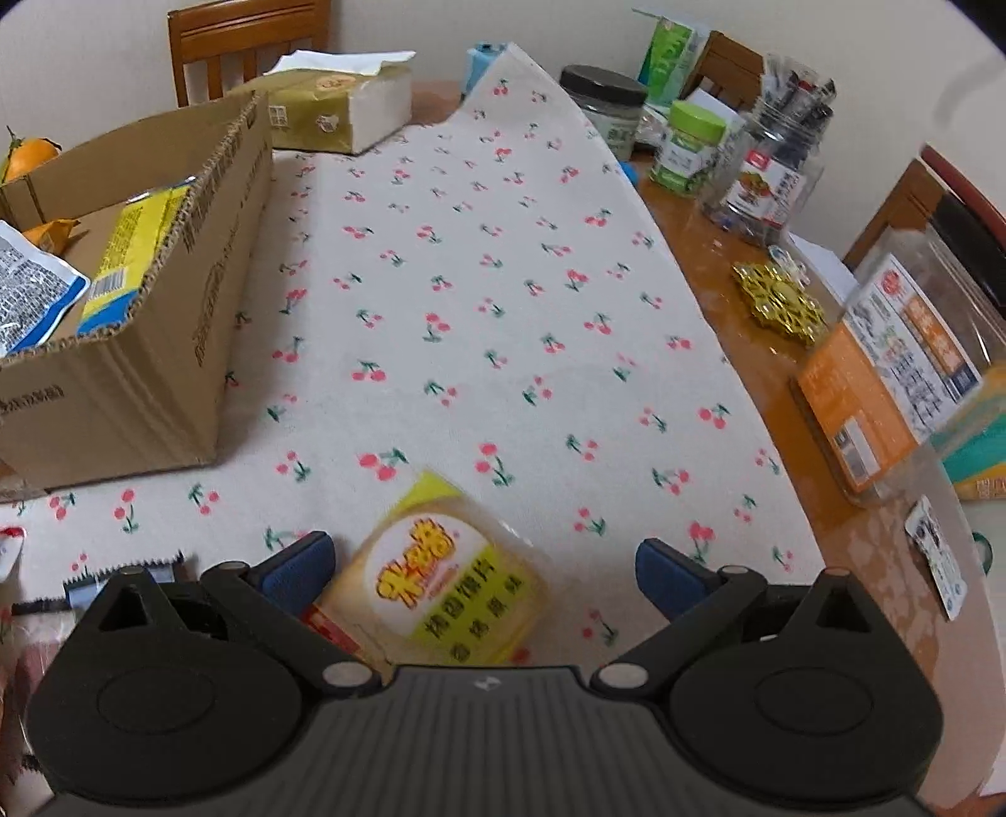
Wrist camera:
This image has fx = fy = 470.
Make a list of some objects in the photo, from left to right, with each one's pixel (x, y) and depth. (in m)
cardboard box: [344, 104], 0.264 m
yellow snack packet: [439, 580], 0.132 m
clear plastic jar: [613, 102], 0.279 m
green lid jar: [688, 153], 0.302 m
clear plastic jar: [766, 172], 0.260 m

